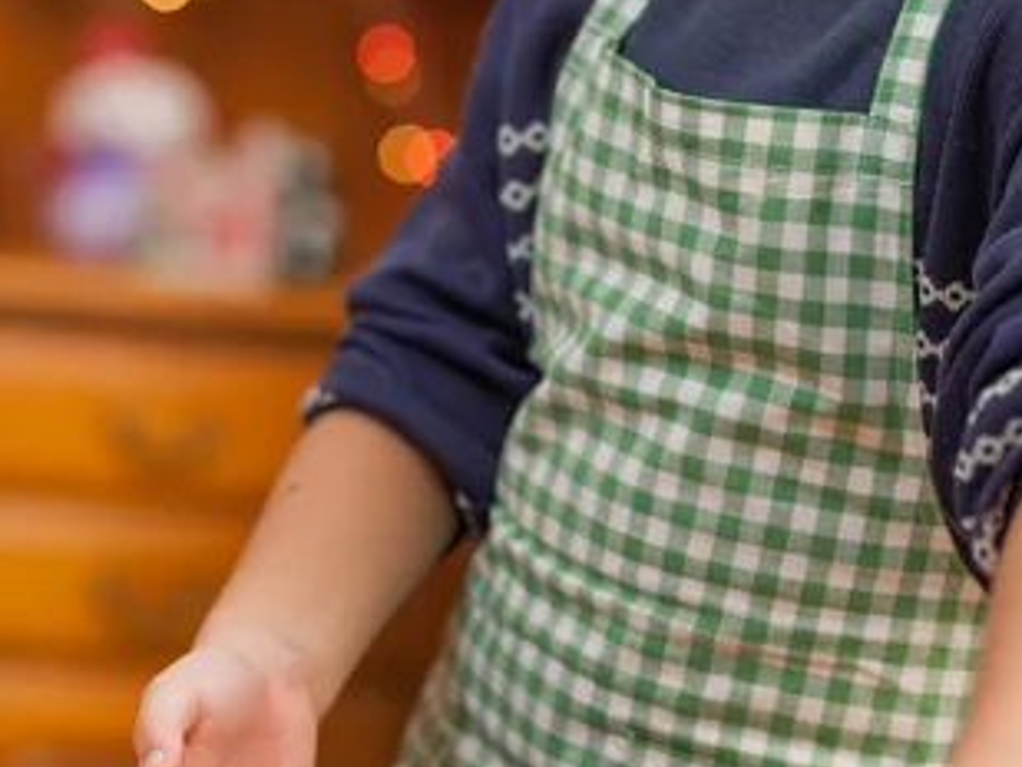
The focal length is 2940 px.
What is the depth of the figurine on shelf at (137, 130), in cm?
284.4
